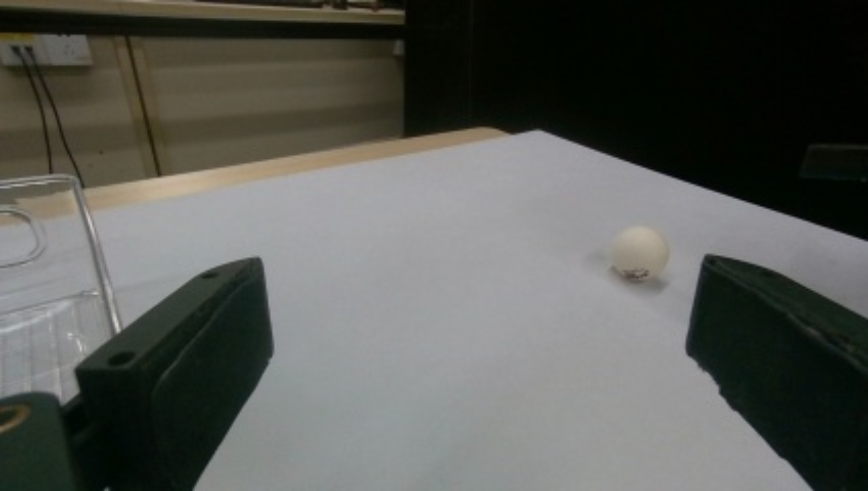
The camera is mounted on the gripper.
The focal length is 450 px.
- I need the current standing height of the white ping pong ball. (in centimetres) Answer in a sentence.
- It stands 3.8 centimeters high.
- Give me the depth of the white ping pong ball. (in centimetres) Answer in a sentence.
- It's roughly 31.3 centimeters from the lens.
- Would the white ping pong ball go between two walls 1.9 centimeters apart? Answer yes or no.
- No
